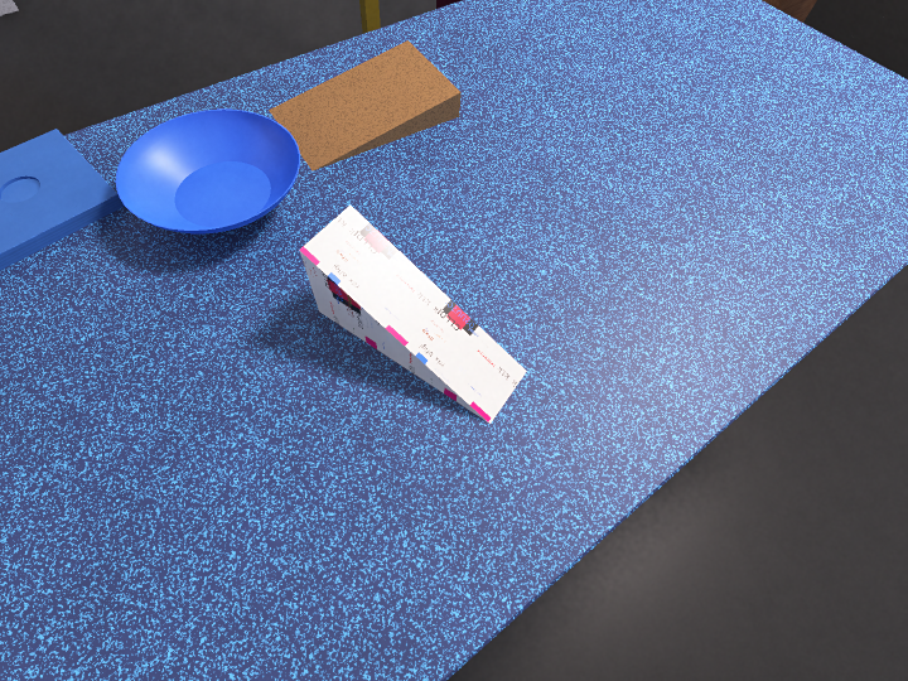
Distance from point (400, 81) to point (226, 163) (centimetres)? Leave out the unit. 21.3
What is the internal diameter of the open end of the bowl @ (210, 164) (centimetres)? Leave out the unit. 15.8
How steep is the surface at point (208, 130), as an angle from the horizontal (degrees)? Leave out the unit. 46
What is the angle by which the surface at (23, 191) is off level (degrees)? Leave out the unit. 1
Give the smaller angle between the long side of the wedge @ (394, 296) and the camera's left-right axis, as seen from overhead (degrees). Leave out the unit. 35
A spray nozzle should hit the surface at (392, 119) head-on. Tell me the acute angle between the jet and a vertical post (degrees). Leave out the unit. 9
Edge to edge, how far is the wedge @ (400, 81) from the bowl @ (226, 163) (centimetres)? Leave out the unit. 3.2
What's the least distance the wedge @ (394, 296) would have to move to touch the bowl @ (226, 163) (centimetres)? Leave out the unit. 8.3
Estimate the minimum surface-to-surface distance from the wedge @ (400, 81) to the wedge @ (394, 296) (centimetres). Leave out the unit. 14.1
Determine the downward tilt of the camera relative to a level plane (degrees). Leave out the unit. 60
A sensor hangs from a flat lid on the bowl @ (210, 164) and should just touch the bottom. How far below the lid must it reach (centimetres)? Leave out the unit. 3.4
